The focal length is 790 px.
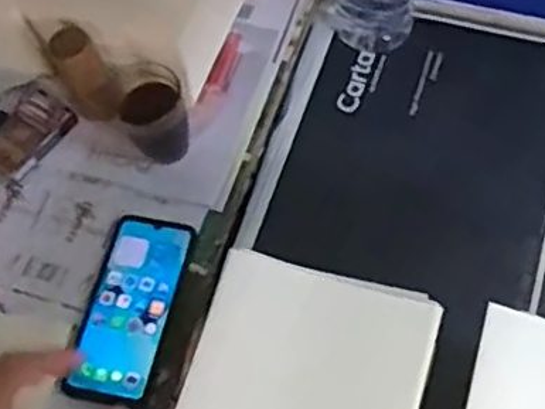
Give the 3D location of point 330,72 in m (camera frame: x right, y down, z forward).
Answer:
(0.066, -0.150, 0.899)

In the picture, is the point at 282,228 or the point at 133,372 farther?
the point at 282,228

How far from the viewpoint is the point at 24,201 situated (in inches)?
31.94

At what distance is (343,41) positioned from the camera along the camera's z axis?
36.32 inches

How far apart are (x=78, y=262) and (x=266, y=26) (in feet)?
1.078

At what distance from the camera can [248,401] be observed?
56.8 cm

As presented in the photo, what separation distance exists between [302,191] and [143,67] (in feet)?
0.659

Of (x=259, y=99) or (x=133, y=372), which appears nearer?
(x=133, y=372)

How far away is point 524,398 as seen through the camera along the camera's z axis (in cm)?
55.7

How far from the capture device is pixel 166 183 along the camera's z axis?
2.620 feet

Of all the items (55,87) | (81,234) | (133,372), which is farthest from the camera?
(55,87)

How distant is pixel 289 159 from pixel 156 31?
7.46 inches

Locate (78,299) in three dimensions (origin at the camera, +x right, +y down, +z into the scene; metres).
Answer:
(-0.183, 0.090, 0.768)

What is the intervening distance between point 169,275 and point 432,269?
9.66 inches

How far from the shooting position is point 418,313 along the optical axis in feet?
1.898

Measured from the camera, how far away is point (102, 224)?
31.00 inches

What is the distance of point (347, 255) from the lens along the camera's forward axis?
72.7cm

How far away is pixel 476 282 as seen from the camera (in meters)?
0.737

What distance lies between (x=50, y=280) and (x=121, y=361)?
120 mm

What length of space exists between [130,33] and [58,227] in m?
0.203

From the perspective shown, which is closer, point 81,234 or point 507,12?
point 81,234

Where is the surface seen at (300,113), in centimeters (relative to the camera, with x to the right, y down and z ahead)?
(3.2, -10.2, 88.5)

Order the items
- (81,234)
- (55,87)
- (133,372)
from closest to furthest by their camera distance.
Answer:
(133,372) < (81,234) < (55,87)
